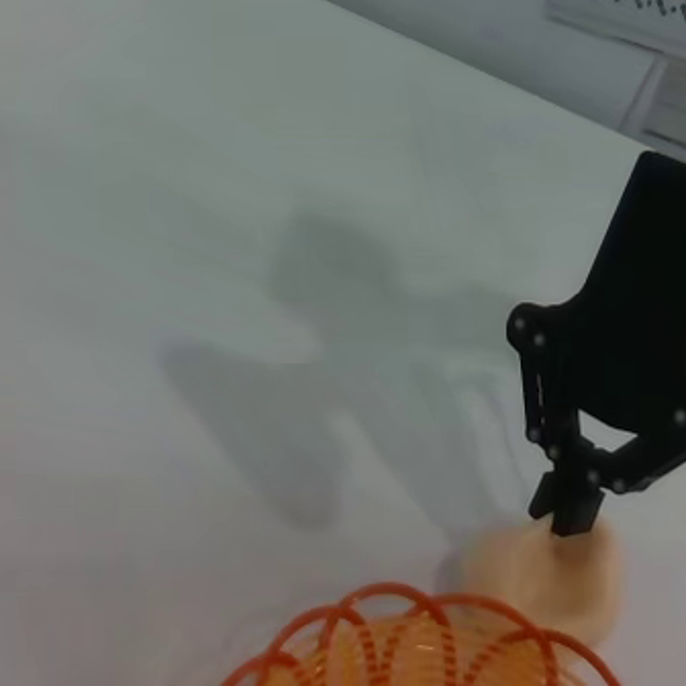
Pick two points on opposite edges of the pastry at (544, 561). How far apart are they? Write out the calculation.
Real size ≈ 5.5 cm
Opposite edges: (481, 535), (620, 594)
Size in the image = sqrt((620 - 481)^2 + (594 - 535)^2) = 151 px
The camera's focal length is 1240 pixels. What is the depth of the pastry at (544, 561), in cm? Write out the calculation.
Depth = focal length * real size / size in the image = 1240 * 5.5 / 151 = 45.2 cm
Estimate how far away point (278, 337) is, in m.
0.567
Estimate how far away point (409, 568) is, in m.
0.476
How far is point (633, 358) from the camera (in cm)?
42.5
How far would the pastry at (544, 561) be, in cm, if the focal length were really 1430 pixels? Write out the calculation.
Depth = focal length * real size / size in the image = 1430 * 5.5 / 151 = 52.1 cm
